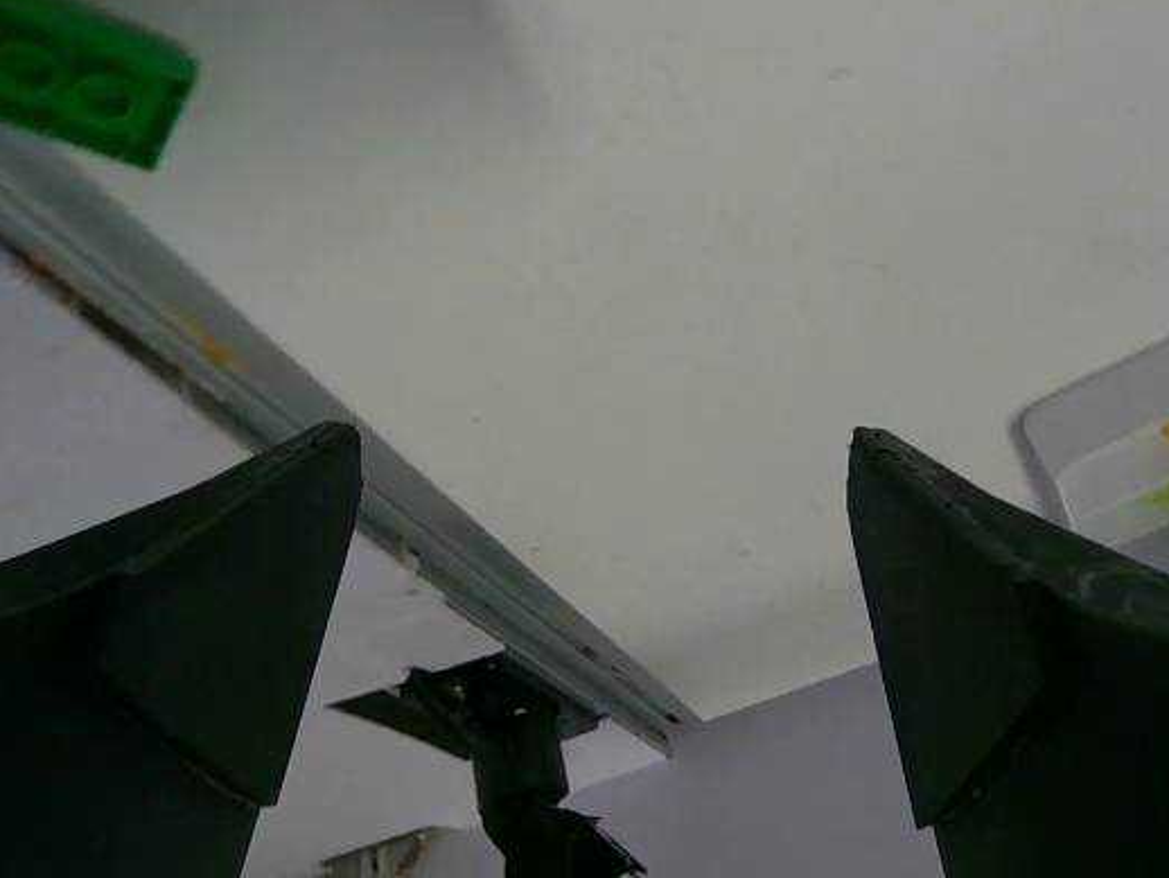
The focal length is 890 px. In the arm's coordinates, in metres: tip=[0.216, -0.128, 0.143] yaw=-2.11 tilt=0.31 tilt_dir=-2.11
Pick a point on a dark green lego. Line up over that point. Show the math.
Dark green lego: pixel (23, 55)
Going straight down, the gripper lands at: (460, 36)
Error right in the picture ≈ -0.096 m
Error up in the picture ≈ 0.017 m, after correcting for the viewing angle (in raw pixels, the point is below the landing spot)
Picture right, in the arm's axes = (cos(yaw), sin(yaw)) = (cos(-2.11), sin(-2.11)) = (-0.513, -0.858)
Picture up, in the arm's axes = (-sin(yaw), cos(yaw)) = (0.858, -0.513)
Move = error right · picture right + error up · picture up = -0.096 · (-0.513, -0.858) + 0.017 · (0.858, -0.513) = (0.064, 0.074) m
New position = tip + move = (0.216, -0.128) + (0.064, 0.074) = (0.280, -0.054) m
Distance to move = √(0.064² + 0.074²) = 0.098 m
Already lined up (within 0.02 m)? 0.098 ≥ 0.02, so no
